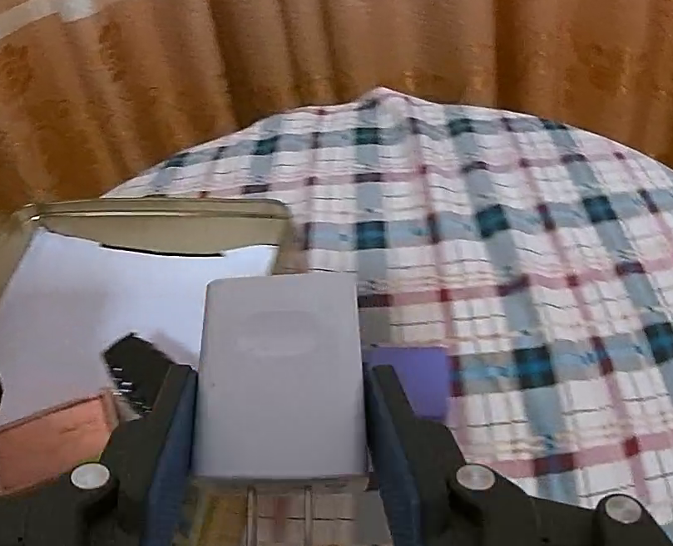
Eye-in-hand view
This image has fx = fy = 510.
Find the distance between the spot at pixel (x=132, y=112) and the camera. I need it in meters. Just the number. 0.596
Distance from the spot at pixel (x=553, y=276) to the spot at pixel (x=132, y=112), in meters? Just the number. 0.541
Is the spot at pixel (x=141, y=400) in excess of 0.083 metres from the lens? Yes.
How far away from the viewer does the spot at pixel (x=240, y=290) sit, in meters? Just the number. 0.124
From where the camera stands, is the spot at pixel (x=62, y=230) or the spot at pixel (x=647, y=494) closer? spot at pixel (x=647, y=494)
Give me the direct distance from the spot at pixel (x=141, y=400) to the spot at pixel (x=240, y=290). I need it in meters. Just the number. 0.105
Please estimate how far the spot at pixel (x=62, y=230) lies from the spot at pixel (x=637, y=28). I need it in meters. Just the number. 0.713
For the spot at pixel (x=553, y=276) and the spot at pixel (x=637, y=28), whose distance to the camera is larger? spot at pixel (x=637, y=28)
